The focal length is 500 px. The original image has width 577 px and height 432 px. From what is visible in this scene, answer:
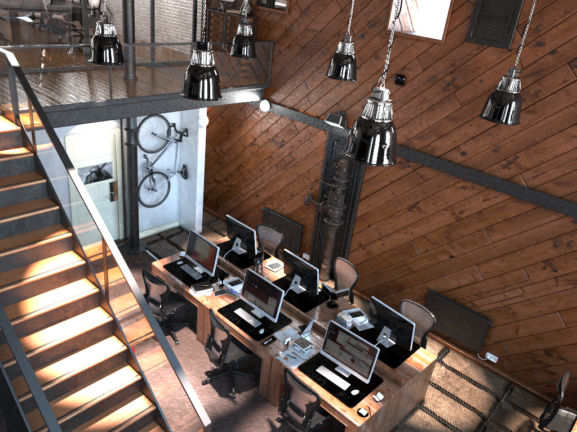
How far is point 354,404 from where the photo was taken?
18.7 feet

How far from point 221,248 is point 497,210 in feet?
14.4

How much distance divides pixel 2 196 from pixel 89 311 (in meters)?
1.52

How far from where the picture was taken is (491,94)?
18.2 feet

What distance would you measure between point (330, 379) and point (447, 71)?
14.4 feet

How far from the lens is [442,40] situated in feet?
22.3

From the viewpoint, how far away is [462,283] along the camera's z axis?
24.8ft

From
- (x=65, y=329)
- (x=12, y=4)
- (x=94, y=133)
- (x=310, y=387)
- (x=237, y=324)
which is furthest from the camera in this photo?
(x=94, y=133)

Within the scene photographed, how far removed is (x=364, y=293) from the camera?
892 cm

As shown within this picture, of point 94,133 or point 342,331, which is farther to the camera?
point 94,133

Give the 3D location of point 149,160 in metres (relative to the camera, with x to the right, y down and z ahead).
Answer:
(-2.64, -1.05, 9.46)

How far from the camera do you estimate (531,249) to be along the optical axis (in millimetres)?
6750

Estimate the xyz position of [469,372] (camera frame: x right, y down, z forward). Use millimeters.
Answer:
(2722, 2358, 7509)

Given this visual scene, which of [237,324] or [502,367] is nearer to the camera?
[237,324]

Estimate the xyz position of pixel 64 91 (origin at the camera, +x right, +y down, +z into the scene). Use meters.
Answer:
(-2.87, -1.59, 6.41)

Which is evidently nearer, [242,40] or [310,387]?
[310,387]

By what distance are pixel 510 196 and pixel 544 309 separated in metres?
1.63

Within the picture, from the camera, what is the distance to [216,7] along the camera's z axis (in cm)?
953

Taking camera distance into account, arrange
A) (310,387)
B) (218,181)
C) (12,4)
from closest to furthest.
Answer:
(310,387), (12,4), (218,181)

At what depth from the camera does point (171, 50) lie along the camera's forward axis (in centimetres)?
735

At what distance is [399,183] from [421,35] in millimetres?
2202

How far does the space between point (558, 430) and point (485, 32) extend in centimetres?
503

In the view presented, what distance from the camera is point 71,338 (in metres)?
5.00
